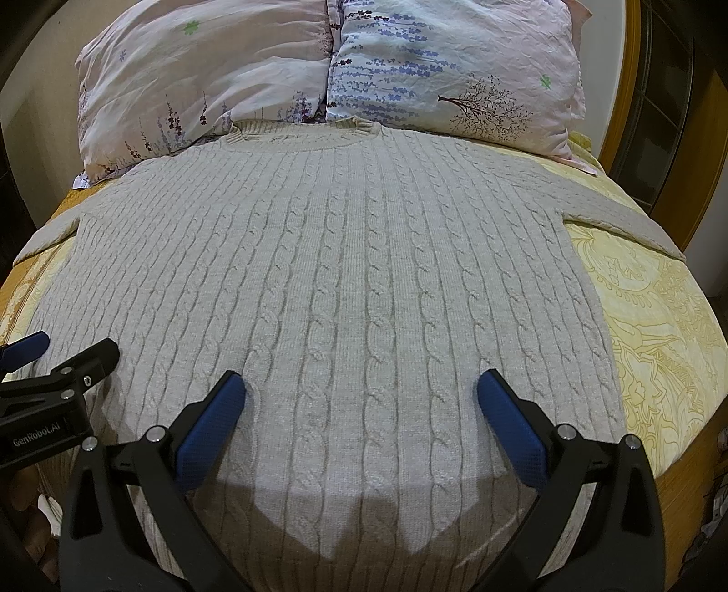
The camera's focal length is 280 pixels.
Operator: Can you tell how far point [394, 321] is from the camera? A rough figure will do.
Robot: It's about 13 centimetres away.
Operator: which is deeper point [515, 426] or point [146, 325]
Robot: It would be point [146, 325].
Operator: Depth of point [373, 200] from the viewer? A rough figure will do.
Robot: About 20 centimetres from the camera.
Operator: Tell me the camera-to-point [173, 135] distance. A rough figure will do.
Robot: 31 centimetres, roughly.
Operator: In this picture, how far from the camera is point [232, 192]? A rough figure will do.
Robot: It's about 22 centimetres away.
